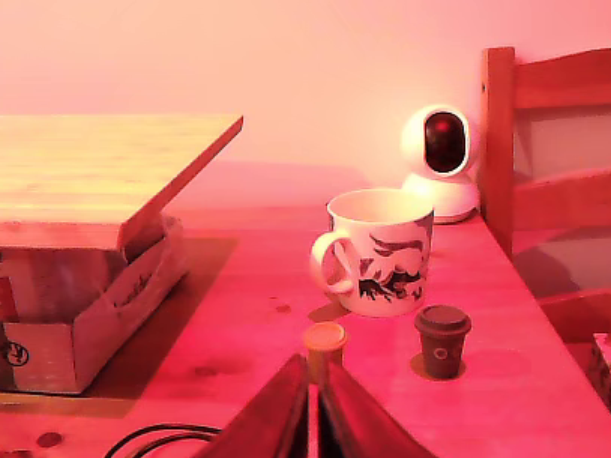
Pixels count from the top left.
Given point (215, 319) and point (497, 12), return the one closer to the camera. Point (215, 319)
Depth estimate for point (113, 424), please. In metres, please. Approx. 0.425 meters
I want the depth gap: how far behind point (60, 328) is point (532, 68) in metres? Approx. 0.325 meters
